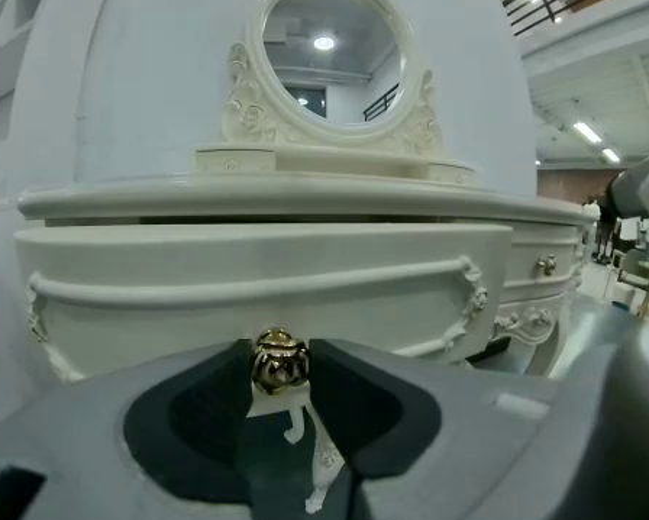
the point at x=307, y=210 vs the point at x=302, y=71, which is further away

The point at x=302, y=71

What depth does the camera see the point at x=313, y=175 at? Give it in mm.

167mm

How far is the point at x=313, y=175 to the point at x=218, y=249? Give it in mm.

100mm

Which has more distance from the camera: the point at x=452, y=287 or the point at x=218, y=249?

The point at x=452, y=287

